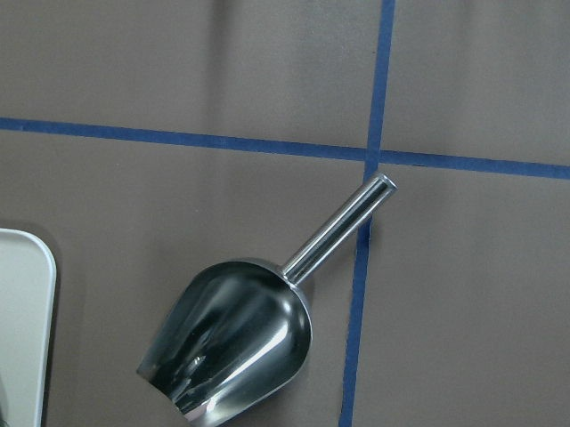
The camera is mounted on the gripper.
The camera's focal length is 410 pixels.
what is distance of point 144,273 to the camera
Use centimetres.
Roughly 33.3 cm.
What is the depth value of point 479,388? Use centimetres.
Close to 31.3 cm.
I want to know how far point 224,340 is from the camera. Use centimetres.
Depth: 29.7 cm.
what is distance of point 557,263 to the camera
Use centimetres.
About 30.9 cm.
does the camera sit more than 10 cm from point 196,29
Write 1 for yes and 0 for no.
1
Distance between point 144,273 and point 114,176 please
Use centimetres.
Somewhere around 8.3 cm.
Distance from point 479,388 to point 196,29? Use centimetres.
Straight line: 35.6 cm.
